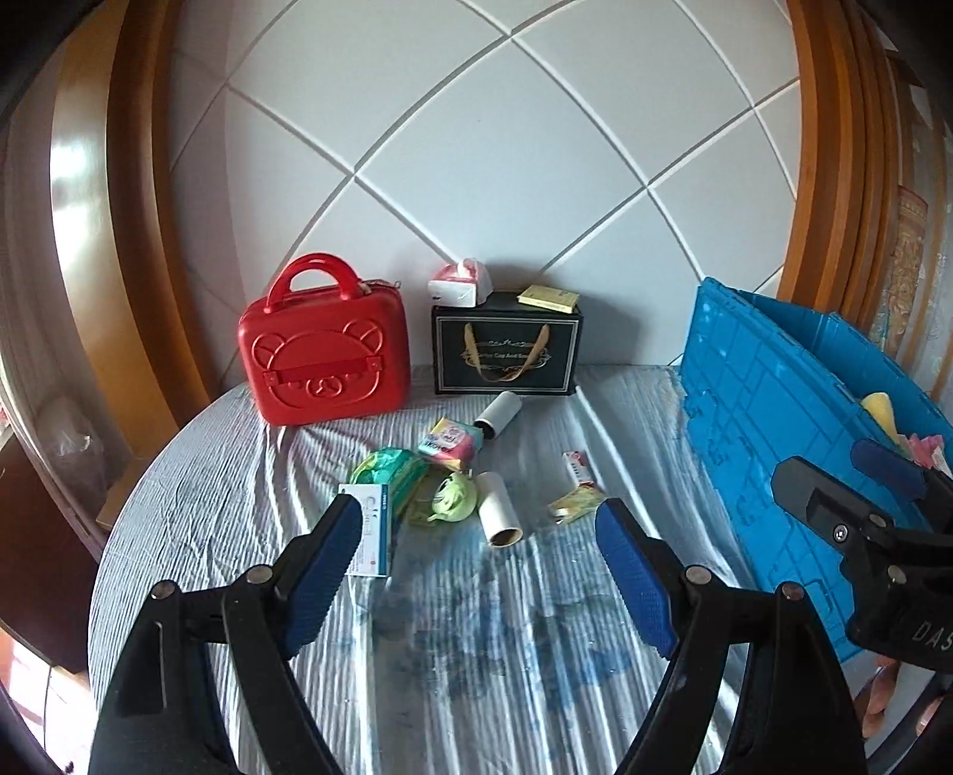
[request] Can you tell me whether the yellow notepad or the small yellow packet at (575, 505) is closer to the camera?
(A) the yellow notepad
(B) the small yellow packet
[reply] B
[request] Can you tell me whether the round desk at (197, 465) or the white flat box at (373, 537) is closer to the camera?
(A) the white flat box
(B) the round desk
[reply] A
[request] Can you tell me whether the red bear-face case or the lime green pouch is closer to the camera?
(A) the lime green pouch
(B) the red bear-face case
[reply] A
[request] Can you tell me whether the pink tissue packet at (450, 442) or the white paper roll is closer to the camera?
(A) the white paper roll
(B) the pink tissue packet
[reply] A
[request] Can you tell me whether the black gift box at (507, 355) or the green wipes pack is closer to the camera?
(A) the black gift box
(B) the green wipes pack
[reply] B
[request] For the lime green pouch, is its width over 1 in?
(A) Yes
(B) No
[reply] A
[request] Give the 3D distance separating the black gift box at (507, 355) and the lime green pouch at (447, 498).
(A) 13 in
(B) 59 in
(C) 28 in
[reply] A
